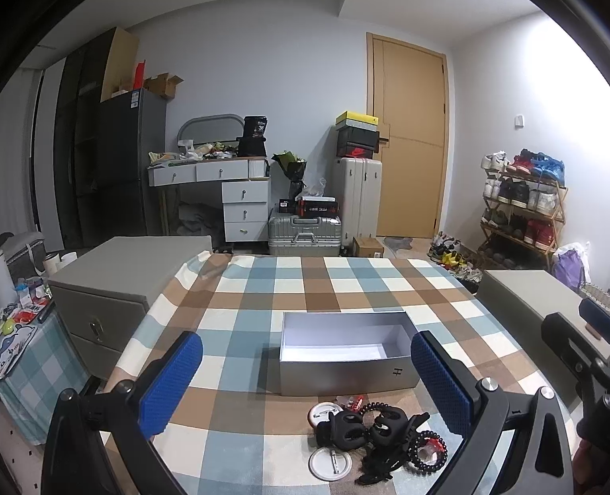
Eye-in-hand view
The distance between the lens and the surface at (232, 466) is 6.4 in.
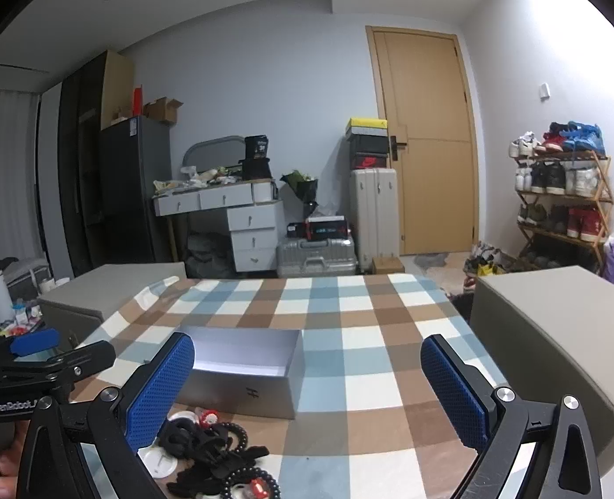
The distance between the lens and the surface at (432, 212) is 86.0 in.
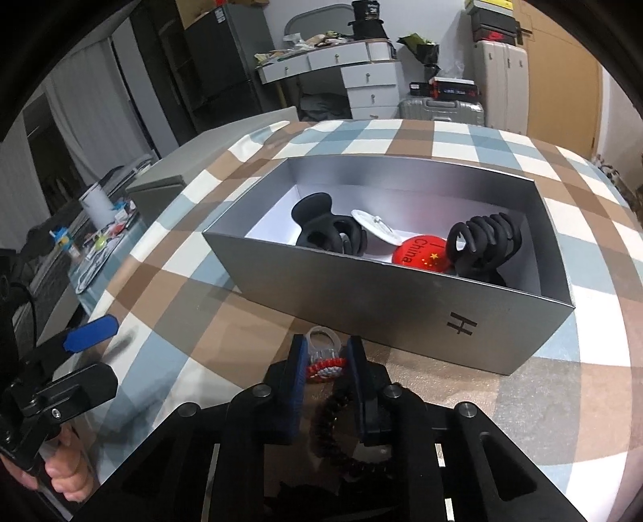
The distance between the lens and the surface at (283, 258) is 4.3 in.
